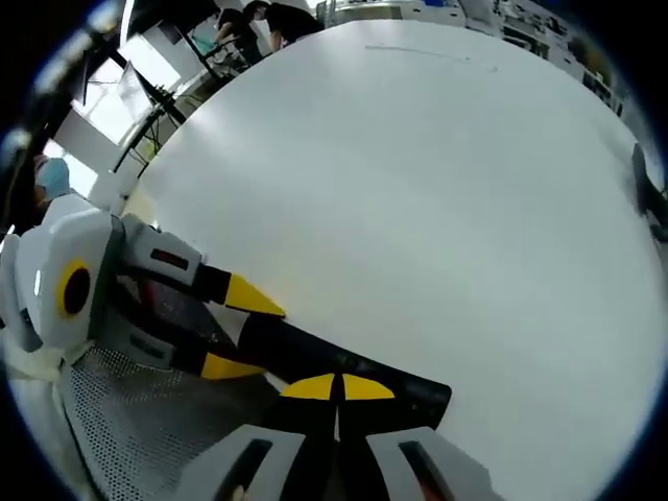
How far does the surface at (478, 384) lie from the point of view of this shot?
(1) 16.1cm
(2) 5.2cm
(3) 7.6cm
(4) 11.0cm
(4) 11.0cm

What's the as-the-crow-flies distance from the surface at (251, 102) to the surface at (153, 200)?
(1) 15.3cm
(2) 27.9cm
(2) 27.9cm

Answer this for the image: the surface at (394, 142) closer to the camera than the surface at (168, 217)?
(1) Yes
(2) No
(1) Yes

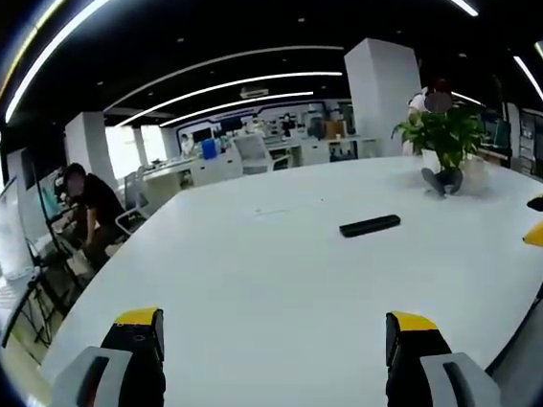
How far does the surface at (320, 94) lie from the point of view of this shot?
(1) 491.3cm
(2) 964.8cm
(1) 491.3cm

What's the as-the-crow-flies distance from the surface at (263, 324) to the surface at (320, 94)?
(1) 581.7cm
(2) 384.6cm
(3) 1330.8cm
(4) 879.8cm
(1) 581.7cm

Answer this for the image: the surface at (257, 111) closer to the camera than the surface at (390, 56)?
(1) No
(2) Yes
(1) No

